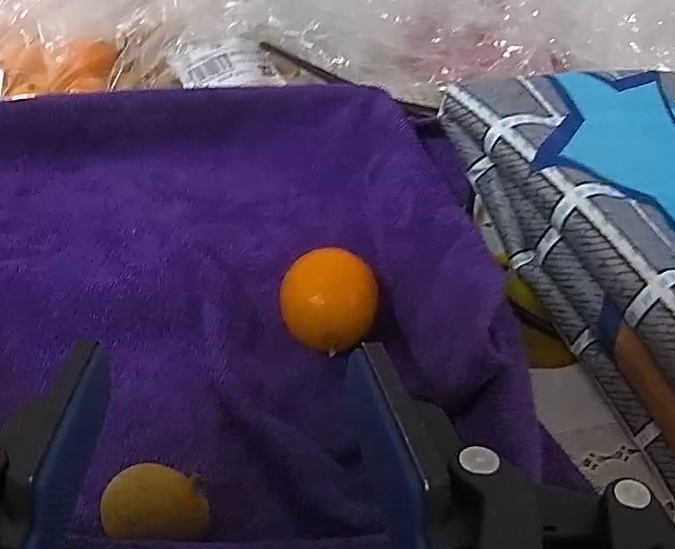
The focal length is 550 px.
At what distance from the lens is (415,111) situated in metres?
0.26

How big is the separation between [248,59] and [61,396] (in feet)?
0.74

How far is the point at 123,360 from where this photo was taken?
0.560 feet

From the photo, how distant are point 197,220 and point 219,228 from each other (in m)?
0.01

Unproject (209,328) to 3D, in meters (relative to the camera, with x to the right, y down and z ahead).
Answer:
(-0.043, 0.019, 0.180)

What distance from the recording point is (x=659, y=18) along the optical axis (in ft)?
1.10

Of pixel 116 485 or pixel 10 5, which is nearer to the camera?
pixel 116 485

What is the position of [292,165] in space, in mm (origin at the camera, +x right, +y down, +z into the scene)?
(-20, -49, 243)

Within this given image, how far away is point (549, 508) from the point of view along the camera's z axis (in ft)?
0.26

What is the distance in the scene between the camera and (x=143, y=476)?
12.0 centimetres

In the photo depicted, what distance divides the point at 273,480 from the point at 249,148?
6.12 inches

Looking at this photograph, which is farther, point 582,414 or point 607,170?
point 607,170

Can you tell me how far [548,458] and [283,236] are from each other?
13.0 centimetres

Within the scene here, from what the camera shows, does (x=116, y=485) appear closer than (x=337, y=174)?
Yes

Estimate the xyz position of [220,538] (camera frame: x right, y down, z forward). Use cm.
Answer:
(-2.8, 7.2, 13.2)

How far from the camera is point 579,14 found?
32.9 centimetres

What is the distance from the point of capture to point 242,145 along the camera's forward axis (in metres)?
0.25

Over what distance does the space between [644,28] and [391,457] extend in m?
0.39

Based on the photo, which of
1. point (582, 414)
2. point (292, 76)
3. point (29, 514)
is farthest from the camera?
point (292, 76)

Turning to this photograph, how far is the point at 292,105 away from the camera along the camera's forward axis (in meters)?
0.25

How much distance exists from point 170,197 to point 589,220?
17.2 centimetres

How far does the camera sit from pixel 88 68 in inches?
10.53

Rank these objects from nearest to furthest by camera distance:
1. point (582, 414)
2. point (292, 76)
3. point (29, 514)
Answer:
point (29, 514) < point (582, 414) < point (292, 76)
